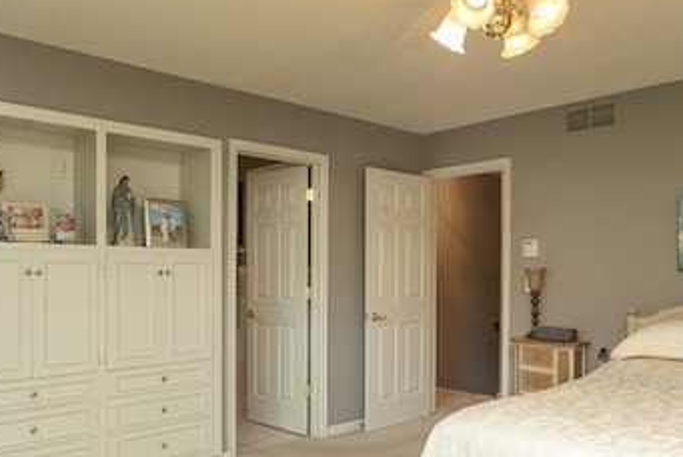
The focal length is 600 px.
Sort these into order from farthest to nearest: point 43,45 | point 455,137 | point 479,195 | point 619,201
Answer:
point 479,195 → point 455,137 → point 619,201 → point 43,45

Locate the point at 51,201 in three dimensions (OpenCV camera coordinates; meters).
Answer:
(-1.75, -0.15, 3.73)

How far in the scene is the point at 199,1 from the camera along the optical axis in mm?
2911

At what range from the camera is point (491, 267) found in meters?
6.33

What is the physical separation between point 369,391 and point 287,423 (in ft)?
2.31

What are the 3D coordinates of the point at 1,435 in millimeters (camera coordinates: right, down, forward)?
(-1758, 1077, 3041)

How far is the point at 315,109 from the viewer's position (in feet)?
15.3

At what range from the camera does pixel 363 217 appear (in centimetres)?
491

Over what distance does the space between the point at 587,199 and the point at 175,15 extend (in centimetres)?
298

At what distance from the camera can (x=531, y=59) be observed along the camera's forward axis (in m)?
3.59

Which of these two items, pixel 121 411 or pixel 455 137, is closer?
pixel 121 411

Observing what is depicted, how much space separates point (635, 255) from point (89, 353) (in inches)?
140

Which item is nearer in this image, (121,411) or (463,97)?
(121,411)

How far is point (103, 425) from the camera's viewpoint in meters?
3.38

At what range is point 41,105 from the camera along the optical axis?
3.39 m

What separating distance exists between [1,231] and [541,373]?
3519mm

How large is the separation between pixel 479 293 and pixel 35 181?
436 cm

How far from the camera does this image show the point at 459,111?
186 inches

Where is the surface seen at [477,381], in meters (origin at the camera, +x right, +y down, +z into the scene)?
(1.45, 1.63, 6.21)

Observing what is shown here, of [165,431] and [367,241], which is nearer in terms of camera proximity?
[165,431]

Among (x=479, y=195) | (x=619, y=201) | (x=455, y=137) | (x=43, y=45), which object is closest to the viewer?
(x=43, y=45)

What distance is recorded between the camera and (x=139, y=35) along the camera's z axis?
10.8ft

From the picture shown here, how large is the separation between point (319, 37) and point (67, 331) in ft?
6.84
